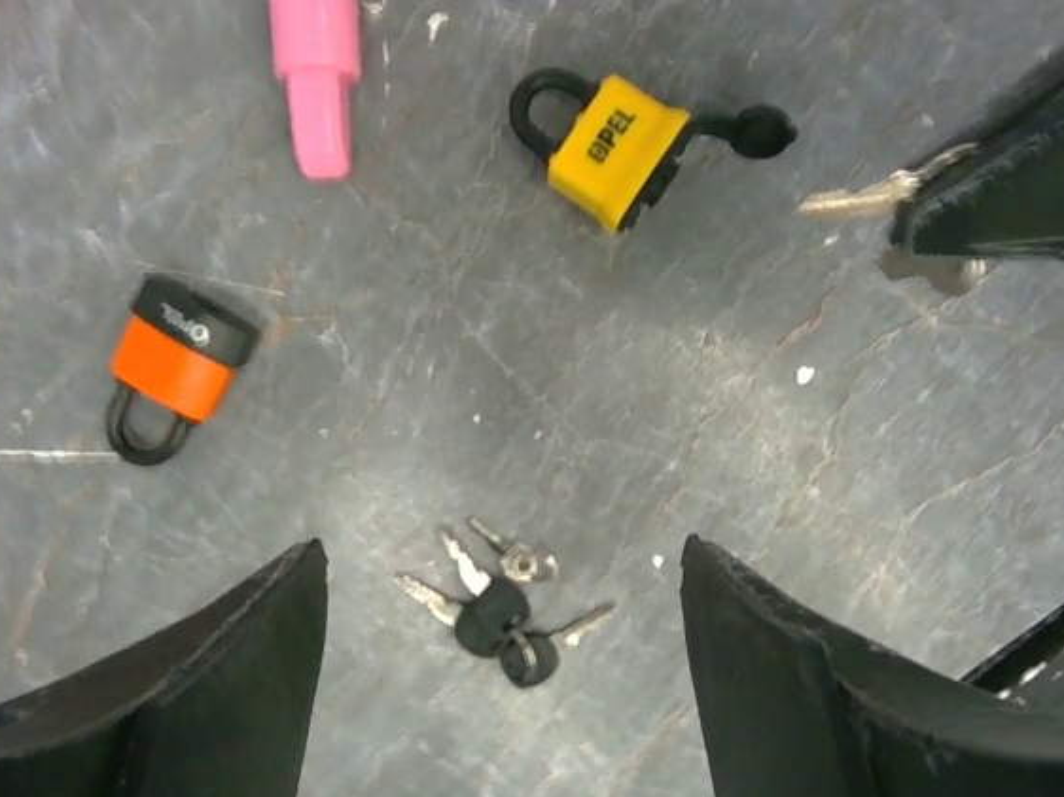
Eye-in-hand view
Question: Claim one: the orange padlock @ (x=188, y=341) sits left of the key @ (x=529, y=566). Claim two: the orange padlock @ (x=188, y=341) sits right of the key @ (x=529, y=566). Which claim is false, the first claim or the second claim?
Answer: the second claim

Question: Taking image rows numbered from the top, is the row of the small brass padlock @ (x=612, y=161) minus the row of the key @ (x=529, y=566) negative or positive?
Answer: negative

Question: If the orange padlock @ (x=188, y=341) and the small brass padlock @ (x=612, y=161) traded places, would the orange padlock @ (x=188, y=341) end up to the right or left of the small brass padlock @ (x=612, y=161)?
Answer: right

